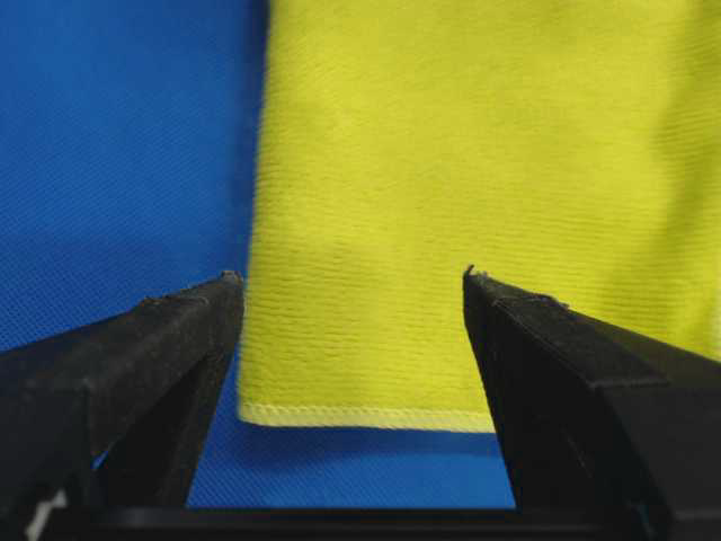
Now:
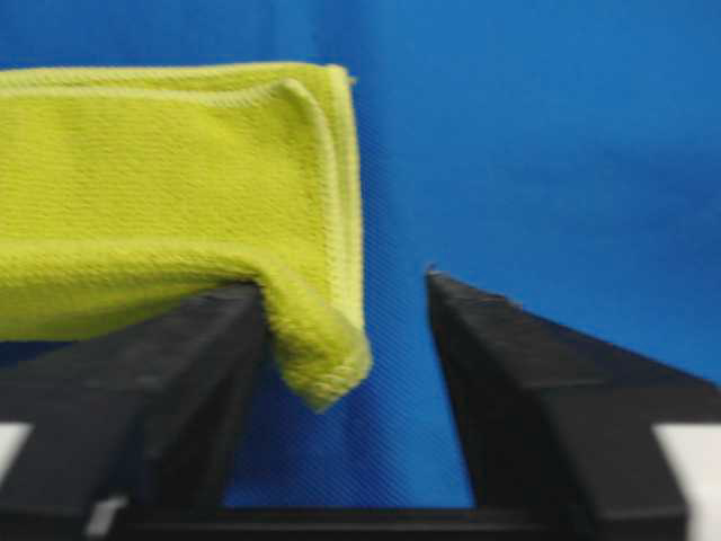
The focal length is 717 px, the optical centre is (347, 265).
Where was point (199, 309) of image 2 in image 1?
on the gripper
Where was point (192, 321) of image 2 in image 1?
on the gripper
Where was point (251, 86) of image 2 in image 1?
out of view
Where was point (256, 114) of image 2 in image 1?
out of view
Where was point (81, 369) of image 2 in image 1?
on the gripper
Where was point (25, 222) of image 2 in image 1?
out of view
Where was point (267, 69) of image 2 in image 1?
out of view
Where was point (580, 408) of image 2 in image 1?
on the gripper
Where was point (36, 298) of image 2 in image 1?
out of view
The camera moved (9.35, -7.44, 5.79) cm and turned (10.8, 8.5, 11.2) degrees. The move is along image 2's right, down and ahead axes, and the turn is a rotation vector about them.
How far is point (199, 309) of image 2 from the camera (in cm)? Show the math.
In image 1: it moves with the camera, so can't triangulate
Estimated depth ≈ 12.2 cm
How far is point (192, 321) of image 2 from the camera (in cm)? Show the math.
In image 1: it moves with the camera, so can't triangulate
Estimated depth ≈ 11.3 cm
